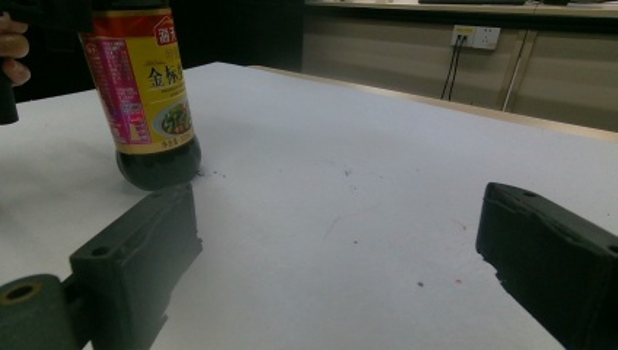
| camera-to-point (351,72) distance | 166.1 cm |
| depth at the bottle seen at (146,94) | 21.8 cm |
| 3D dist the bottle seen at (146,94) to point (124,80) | 1.5 cm |
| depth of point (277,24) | 139.5 cm |
